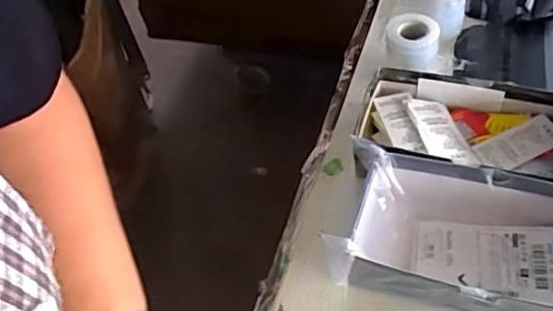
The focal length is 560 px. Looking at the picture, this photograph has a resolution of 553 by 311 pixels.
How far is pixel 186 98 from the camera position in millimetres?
1759

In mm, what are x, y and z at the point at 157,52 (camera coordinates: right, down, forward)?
(-342, -305, 1707)

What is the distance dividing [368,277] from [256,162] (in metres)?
1.344

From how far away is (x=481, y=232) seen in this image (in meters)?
0.492

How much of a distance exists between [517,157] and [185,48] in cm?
132.3

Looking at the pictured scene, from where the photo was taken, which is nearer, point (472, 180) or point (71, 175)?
point (71, 175)

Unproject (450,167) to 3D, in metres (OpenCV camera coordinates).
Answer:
(0.153, 0.011, 0.483)

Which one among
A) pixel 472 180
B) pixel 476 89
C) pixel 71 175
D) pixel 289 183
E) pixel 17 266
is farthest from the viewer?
pixel 289 183

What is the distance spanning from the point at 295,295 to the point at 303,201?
0.347ft

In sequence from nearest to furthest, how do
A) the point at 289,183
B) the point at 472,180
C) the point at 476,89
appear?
the point at 472,180, the point at 476,89, the point at 289,183

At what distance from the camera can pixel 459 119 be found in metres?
0.559

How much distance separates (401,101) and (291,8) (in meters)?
0.935

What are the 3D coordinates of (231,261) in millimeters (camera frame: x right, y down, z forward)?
(-131, 324, 1817)

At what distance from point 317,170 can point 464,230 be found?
161mm

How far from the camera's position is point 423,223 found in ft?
1.671

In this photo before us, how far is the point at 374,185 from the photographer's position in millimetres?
486

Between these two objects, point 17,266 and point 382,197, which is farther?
point 382,197

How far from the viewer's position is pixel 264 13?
4.886 feet

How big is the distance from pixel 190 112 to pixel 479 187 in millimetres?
1375

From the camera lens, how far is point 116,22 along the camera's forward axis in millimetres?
1458

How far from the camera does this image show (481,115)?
55.9 centimetres

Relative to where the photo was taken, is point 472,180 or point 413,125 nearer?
point 472,180

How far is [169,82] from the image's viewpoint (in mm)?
1747
